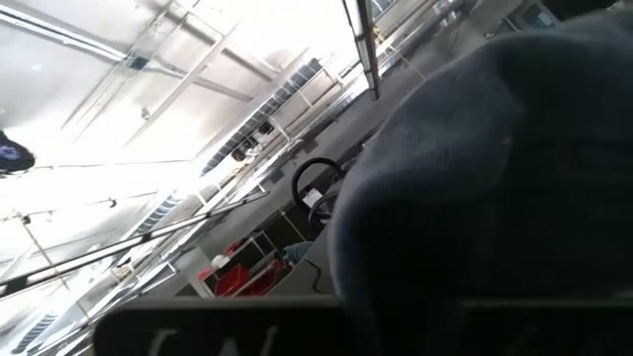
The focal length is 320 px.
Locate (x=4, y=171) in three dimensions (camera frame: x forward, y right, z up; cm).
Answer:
(186.9, -185.4, 5.5)

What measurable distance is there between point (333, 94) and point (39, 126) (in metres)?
3.470

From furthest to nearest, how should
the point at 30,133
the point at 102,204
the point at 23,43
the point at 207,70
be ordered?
the point at 102,204 → the point at 207,70 → the point at 30,133 → the point at 23,43

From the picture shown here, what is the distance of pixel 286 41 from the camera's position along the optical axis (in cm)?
335.2

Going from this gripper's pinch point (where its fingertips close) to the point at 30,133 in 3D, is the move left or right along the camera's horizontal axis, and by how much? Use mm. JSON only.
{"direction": "left", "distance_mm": 2020}

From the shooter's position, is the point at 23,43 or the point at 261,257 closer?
the point at 23,43

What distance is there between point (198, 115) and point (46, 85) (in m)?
1.612

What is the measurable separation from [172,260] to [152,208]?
1.221 metres

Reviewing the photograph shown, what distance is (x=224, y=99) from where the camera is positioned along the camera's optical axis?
3.646 metres

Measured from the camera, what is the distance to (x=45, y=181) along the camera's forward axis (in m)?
2.721

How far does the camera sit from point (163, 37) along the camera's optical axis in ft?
7.548

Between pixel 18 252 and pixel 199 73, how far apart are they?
261.4 centimetres

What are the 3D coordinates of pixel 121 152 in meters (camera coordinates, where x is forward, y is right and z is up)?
(3.105, -1.936, 0.276)

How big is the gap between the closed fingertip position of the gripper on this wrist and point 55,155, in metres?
3.255

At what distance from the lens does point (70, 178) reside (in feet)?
9.581

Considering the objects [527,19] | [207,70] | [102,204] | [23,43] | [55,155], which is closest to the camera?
[23,43]

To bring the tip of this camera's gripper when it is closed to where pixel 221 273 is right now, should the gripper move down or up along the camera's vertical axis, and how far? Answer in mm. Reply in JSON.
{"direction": "down", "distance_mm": 1426}

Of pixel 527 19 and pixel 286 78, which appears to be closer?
pixel 286 78

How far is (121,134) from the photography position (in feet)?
9.560

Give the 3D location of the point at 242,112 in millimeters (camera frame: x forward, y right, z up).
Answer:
(4136, -987, 889)

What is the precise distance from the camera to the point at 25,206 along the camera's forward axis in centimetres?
278.9

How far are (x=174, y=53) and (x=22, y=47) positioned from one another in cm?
97.3

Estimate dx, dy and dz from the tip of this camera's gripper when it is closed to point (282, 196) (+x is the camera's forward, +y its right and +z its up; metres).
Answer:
(5.044, -0.601, -0.226)

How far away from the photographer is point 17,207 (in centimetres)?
273.1

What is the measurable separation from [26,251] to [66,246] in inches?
20.79

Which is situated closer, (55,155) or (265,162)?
(55,155)

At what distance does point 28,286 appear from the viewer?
2.248 meters
